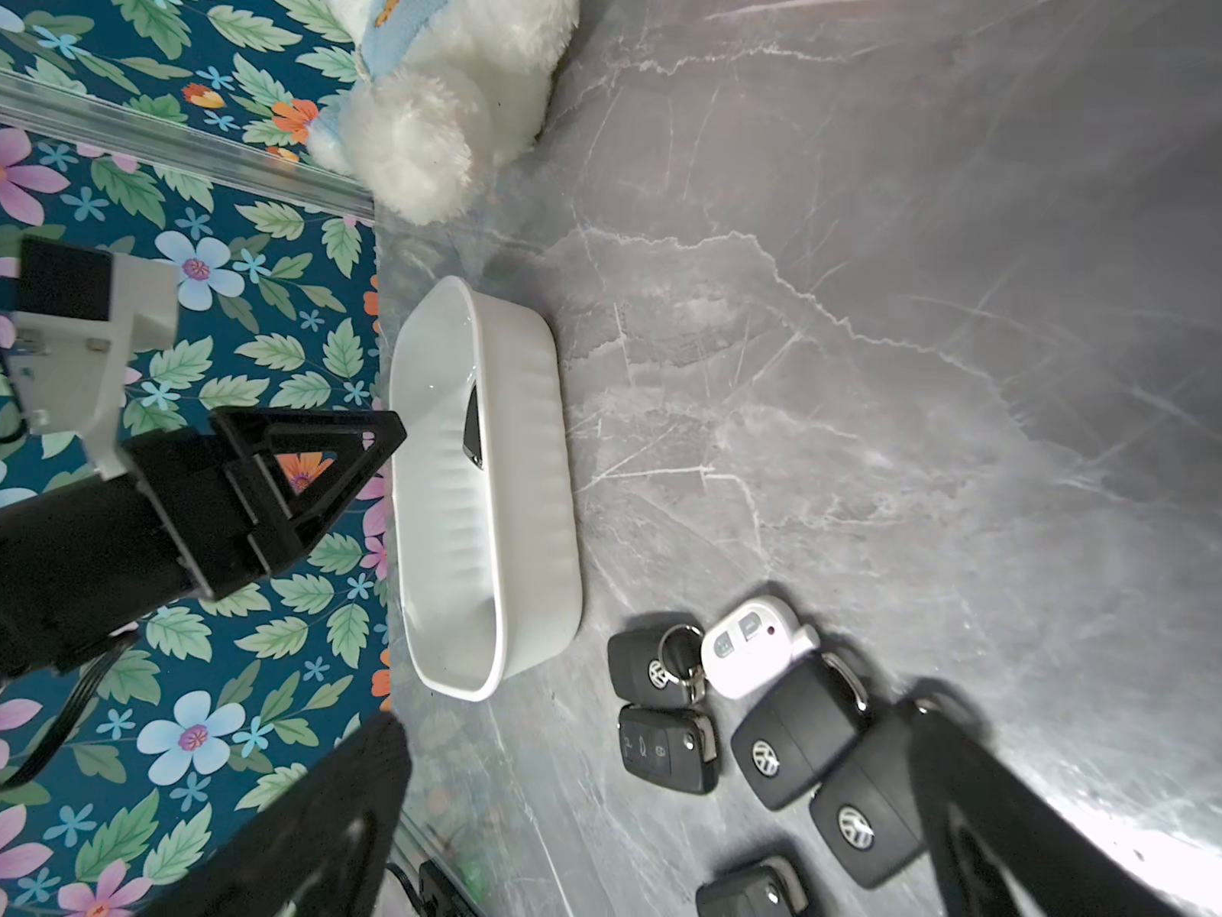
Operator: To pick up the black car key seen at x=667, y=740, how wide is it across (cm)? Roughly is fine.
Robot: 3
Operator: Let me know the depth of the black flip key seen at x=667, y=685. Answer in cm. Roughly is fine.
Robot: 25
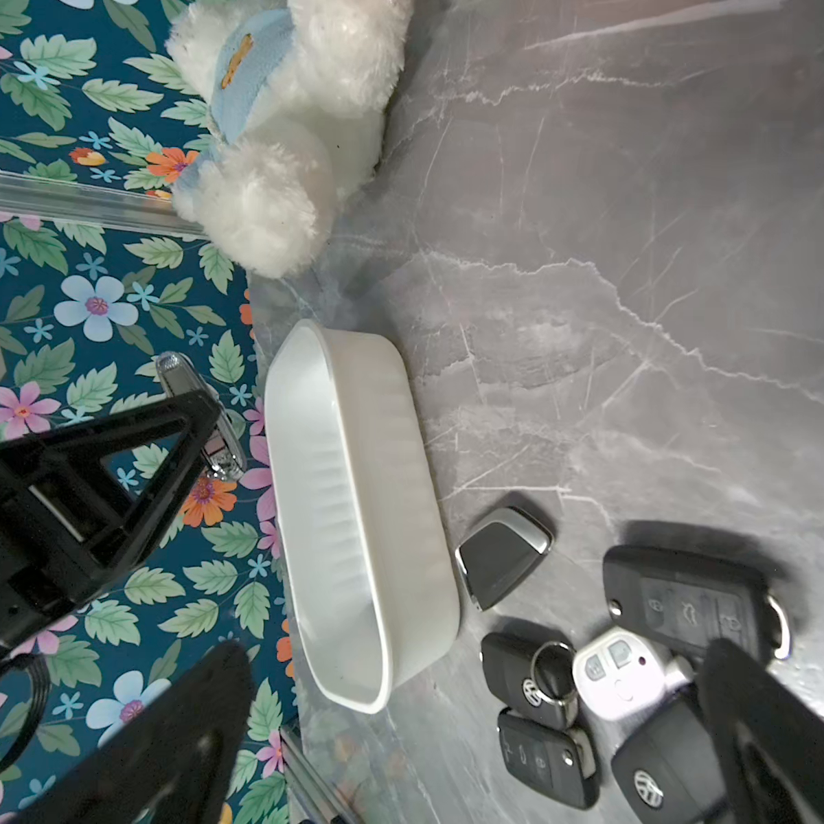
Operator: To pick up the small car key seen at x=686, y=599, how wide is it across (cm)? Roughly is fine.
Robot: 4
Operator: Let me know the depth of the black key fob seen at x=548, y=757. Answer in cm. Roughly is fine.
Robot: 23
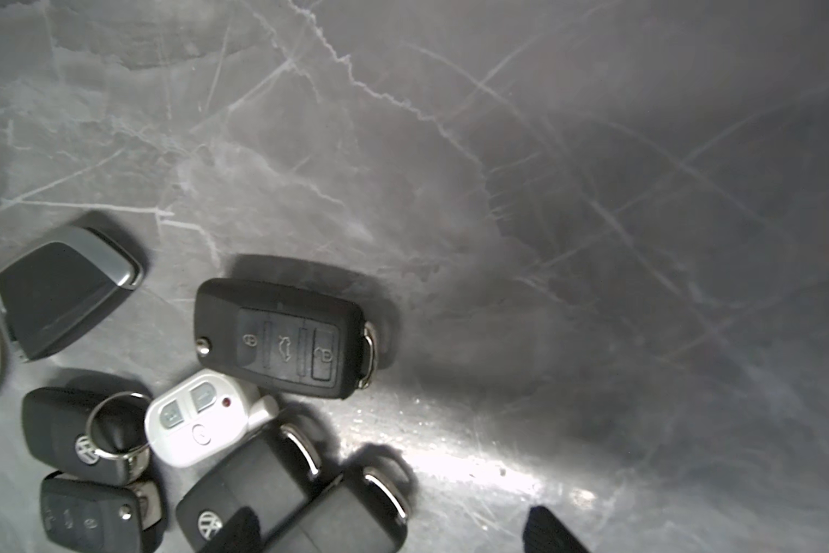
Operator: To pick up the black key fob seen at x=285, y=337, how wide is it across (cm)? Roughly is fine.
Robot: 3
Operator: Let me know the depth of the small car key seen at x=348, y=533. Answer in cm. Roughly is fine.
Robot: 13
